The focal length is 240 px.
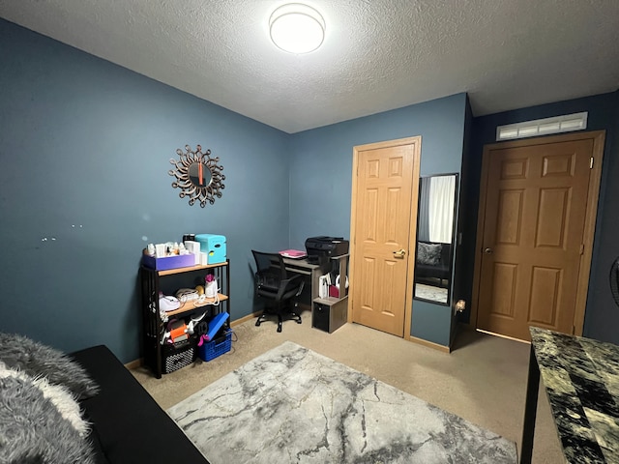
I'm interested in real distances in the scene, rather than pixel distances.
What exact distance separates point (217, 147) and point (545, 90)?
3.16 m

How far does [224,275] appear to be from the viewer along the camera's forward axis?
2.71m

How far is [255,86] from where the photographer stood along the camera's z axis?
2182 mm

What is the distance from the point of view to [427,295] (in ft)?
8.16

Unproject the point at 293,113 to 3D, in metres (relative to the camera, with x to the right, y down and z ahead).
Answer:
(-0.18, -1.37, 2.78)

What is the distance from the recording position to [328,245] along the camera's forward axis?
9.27 ft

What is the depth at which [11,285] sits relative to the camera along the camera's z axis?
5.09 ft

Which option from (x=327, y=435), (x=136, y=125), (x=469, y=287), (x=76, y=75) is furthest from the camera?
(x=469, y=287)

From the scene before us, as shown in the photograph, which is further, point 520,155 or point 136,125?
point 520,155

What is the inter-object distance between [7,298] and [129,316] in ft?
2.35

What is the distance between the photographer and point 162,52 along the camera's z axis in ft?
5.73

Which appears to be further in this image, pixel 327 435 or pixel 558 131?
pixel 558 131

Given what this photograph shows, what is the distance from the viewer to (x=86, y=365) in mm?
1395

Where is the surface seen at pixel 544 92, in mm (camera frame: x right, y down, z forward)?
(2134, -1271, 2189)

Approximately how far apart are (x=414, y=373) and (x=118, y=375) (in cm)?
214

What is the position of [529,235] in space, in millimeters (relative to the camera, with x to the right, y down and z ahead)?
(2364, 36, 2586)

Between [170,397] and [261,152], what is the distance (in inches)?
104

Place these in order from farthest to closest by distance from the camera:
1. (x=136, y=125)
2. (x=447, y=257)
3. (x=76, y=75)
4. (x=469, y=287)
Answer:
(x=469, y=287) > (x=447, y=257) > (x=136, y=125) > (x=76, y=75)

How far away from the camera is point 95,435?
3.13 ft

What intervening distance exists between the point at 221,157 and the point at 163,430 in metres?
2.35

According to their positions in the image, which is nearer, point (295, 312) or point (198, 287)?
point (198, 287)

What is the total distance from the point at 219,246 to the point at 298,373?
1.36 m

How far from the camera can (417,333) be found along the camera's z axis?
2.56m
